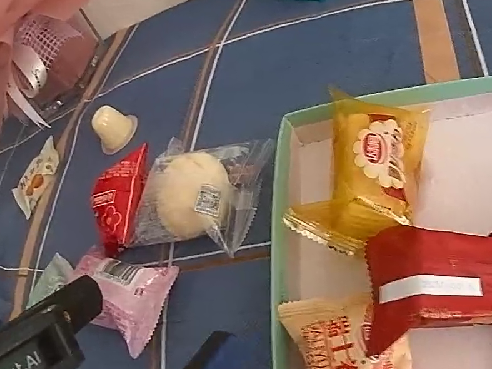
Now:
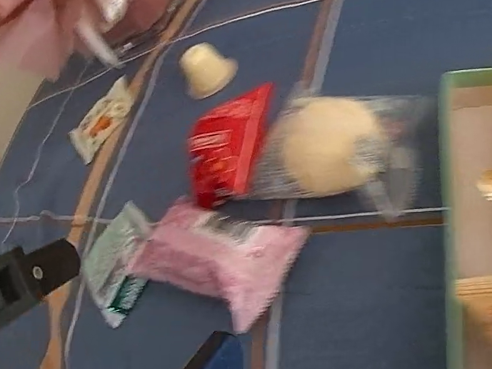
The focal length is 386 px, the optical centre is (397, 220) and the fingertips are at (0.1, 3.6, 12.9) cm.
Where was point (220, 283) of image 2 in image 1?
[114, 318]
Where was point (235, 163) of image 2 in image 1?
[120, 217]
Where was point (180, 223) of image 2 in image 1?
[87, 270]
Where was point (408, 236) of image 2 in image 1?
[256, 268]
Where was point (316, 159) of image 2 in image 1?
[175, 209]
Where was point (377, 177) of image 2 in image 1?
[216, 221]
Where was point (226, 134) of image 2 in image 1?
[113, 193]
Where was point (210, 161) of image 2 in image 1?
[104, 216]
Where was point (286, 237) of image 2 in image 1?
[164, 275]
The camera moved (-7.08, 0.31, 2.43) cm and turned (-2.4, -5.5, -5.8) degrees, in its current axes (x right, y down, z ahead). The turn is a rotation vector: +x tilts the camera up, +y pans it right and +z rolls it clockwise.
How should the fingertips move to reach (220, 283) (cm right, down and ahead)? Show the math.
In image 1: (114, 318)
Lens distortion: too large to triangulate
Depth by eye ≈ 17.9 cm
Right of the camera ≈ -8.9 cm
Down from the camera ≈ 3.2 cm
Offset = (right, down, depth) - fingertips = (-8.9, 3.2, 17.9) - (0.1, 3.6, 12.9) = (-9.0, -0.4, 5.0) cm
Would the fingertips close on that exact spot? no
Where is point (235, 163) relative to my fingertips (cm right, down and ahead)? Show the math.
In image 1: (120, 217)
Lens distortion: too large to triangulate
Depth by eye ≈ 19.8 cm
Right of the camera ≈ -8.9 cm
Down from the camera ≈ -3.2 cm
Offset = (right, down, depth) - fingertips = (-8.9, -3.2, 19.8) - (0.1, 3.6, 12.9) = (-9.0, -6.8, 6.9) cm
Would the fingertips close on that exact spot? no
